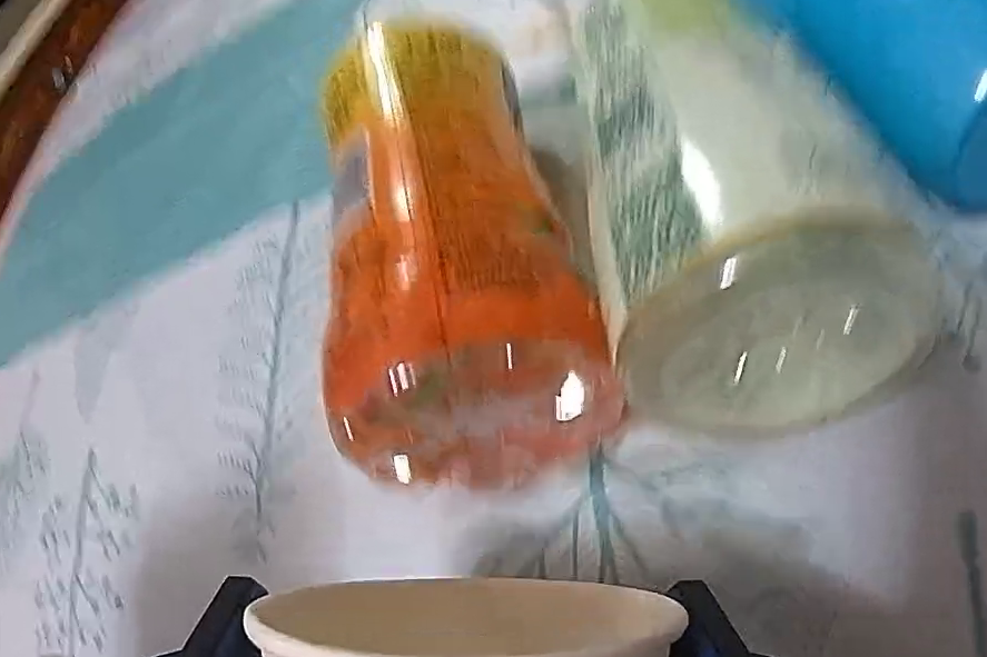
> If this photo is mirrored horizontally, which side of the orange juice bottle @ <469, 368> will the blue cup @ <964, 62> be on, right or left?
Left
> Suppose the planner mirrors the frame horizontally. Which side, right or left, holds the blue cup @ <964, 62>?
Left
